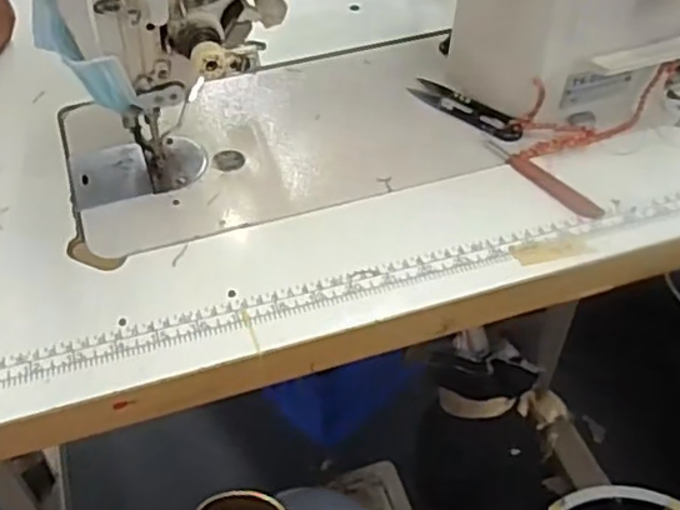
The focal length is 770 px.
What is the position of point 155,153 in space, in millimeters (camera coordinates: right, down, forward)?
(-139, -77, 572)

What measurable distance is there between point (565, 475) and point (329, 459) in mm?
341

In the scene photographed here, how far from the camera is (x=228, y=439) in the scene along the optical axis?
43.80 inches

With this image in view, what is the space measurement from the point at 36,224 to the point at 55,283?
0.06 metres

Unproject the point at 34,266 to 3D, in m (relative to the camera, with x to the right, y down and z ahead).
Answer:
(-0.202, 0.008, 0.497)

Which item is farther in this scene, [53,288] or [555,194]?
[555,194]

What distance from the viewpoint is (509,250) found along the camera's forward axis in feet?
1.69

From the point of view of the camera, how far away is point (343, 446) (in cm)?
110.6

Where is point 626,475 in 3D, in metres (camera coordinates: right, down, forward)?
(0.453, 0.349, 1.239)

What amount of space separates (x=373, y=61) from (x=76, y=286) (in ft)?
1.08

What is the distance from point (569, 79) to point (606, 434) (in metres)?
0.85

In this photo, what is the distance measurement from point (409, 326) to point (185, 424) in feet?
2.33

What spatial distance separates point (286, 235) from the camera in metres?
0.52

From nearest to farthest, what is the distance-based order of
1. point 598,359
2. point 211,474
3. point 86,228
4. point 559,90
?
point 86,228
point 559,90
point 211,474
point 598,359

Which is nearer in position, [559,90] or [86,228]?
[86,228]

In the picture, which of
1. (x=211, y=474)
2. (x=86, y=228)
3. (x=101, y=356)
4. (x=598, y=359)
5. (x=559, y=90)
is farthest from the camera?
(x=598, y=359)

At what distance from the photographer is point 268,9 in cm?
50.2

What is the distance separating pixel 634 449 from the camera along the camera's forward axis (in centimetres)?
121.9

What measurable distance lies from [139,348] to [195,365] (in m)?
0.04

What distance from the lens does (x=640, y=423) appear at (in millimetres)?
1202

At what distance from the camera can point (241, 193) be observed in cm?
55.0

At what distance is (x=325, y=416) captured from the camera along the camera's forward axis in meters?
1.11

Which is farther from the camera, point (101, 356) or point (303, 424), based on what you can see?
point (303, 424)
